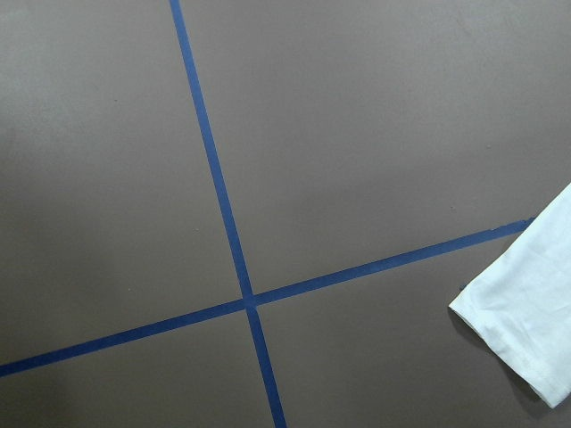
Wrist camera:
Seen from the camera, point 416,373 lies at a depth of 362 millimetres.
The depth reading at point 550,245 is 375 millimetres.
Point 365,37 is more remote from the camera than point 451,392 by 63 millimetres.
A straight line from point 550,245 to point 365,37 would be 266 millimetres long.
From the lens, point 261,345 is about 371 millimetres away.
